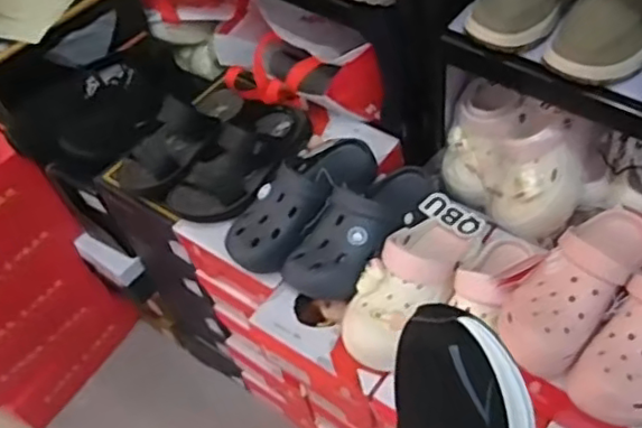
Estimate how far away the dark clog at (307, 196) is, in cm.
95.7
